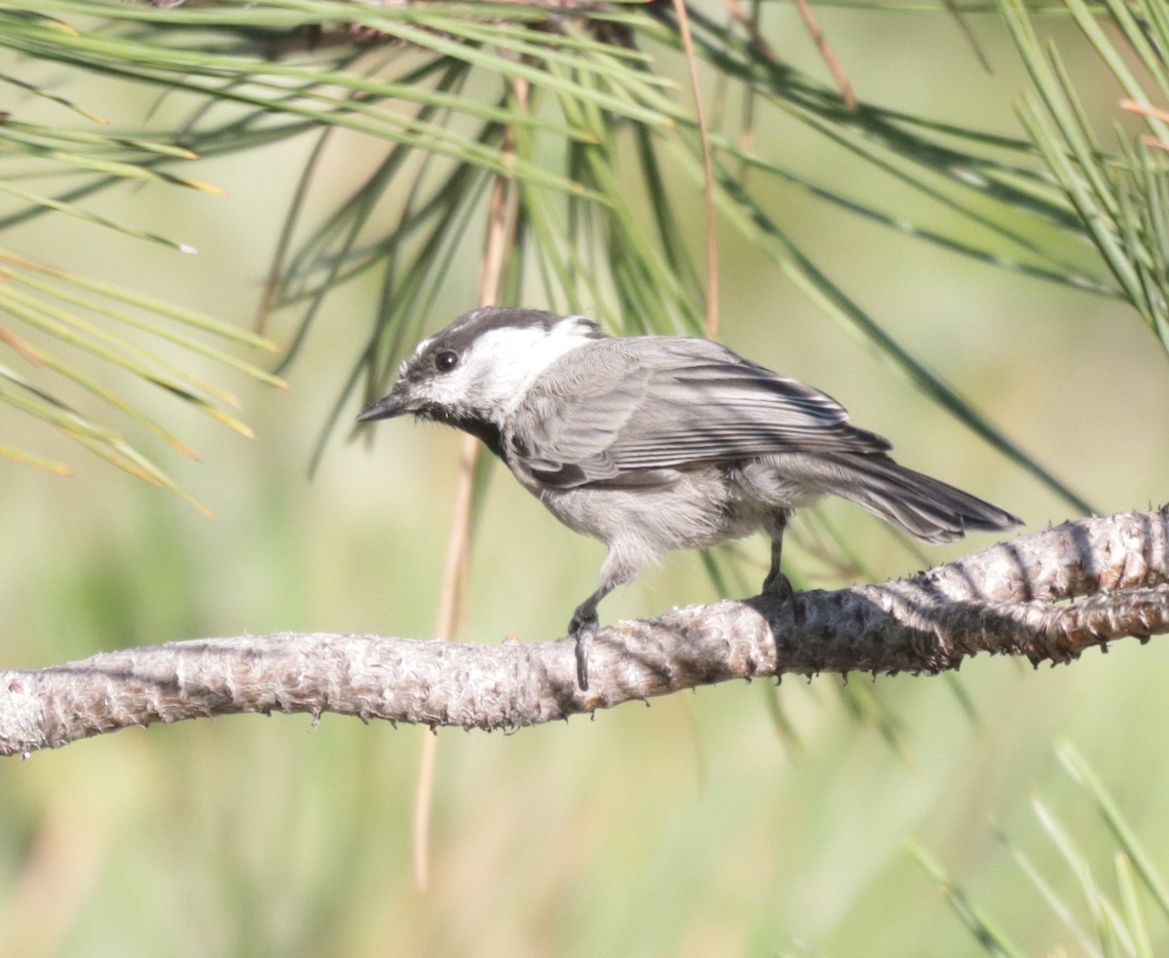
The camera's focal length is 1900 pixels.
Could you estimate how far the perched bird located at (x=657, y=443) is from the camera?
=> 34.0 cm
